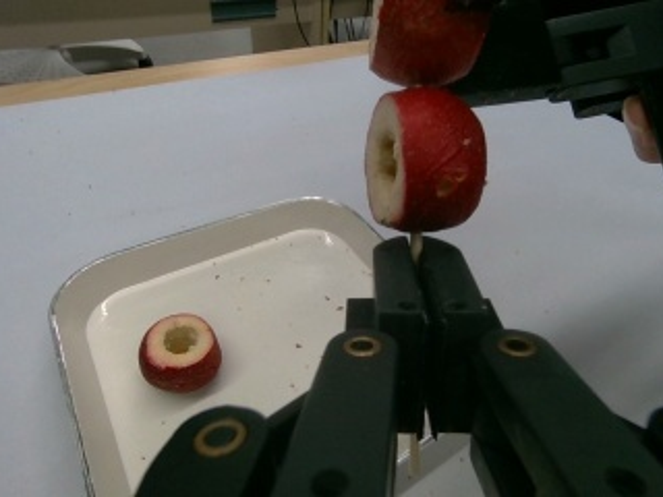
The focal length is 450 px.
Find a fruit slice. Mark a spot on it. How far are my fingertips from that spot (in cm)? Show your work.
Where the fingertips would meet: pixel (405, 278), depth ≈ 11.4 cm
Fruit slice: pixel (179, 353), depth ≈ 18.0 cm
Forward = object depth - fingertip depth = 18.0 - 11.4 = 6.6 cm
Right of the fingertips ≈ -8.5 cm
Down from the fingertips ≈ 3.4 cm
Total distance = √(forward² + right² + down²) = √(6.6² + (-8.5)² + 3.4²) = 11.3 cm
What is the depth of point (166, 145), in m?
0.32
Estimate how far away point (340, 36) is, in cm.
158.5
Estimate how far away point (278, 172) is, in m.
0.31
